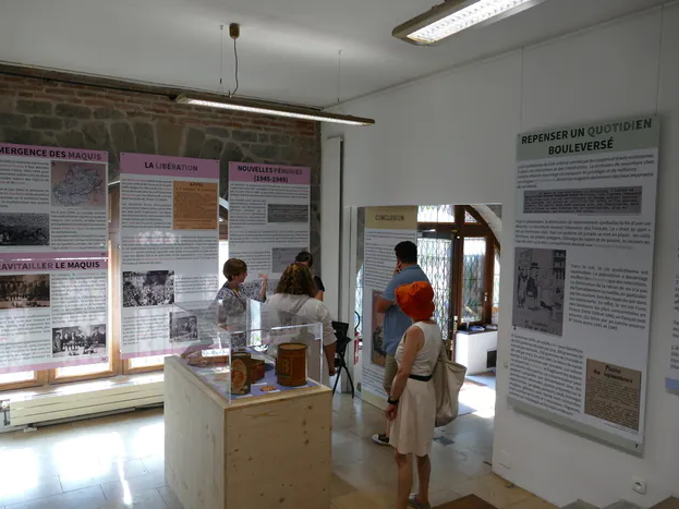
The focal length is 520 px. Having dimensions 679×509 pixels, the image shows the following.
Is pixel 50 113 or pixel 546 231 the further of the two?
pixel 50 113

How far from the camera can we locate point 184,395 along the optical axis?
3.40 meters

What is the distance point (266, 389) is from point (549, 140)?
2.61 m

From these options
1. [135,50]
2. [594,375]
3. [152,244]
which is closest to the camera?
[594,375]

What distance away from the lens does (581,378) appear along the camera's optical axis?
359 centimetres

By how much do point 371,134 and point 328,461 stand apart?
360cm

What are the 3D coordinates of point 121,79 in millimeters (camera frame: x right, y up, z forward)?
(-2159, 1737, 5125)

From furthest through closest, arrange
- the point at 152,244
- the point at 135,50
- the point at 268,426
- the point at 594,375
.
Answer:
1. the point at 152,244
2. the point at 135,50
3. the point at 594,375
4. the point at 268,426

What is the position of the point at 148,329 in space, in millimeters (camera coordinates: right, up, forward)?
(-2018, -795, 5480)

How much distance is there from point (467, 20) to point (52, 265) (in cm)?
428

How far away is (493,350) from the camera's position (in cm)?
737

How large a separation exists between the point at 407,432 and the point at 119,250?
3.54 meters

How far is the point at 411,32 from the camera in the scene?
2546mm

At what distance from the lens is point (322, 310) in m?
3.92

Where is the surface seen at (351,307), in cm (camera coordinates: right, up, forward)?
(14, -62, 607)

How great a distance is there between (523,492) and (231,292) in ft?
9.06

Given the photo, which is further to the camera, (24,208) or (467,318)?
(467,318)

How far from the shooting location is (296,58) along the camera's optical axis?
443cm

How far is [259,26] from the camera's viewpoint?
3.70 meters

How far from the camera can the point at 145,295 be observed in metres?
5.43

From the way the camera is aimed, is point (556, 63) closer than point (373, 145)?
Yes

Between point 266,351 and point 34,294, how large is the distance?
3057 mm

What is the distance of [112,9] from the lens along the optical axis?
3.41m
